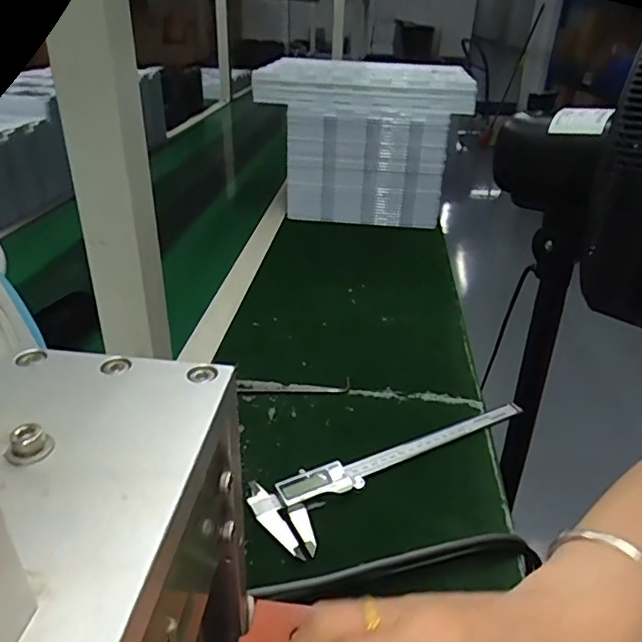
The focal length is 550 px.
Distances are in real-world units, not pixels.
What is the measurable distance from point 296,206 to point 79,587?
3.051ft

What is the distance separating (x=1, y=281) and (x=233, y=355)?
0.28 metres

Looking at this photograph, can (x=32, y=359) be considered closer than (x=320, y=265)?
Yes

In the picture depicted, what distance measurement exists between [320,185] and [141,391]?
843 mm

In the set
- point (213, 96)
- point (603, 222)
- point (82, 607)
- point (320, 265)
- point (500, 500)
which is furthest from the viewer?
point (213, 96)

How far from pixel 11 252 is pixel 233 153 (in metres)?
1.46

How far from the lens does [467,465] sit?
0.48m

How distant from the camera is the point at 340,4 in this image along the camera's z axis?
1.93 metres

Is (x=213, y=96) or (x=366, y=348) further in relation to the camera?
(x=213, y=96)

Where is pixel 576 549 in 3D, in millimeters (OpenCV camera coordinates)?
(116, 104, 248)

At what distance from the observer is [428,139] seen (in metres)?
0.90

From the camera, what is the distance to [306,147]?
947 millimetres

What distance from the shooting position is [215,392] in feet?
0.57

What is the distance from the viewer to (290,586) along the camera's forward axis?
1.185ft

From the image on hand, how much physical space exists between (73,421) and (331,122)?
851mm

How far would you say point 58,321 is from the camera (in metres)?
0.69

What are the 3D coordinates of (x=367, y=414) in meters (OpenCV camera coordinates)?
(0.046, 0.093, 0.546)

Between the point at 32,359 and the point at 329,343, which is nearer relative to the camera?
the point at 32,359

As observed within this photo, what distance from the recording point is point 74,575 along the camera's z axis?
0.12 metres

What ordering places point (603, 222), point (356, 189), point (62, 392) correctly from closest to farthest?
point (62, 392) < point (603, 222) < point (356, 189)

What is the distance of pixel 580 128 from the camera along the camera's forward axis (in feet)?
1.95

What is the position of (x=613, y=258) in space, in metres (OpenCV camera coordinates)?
(0.349, -0.075, 0.652)

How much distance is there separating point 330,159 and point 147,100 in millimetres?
784
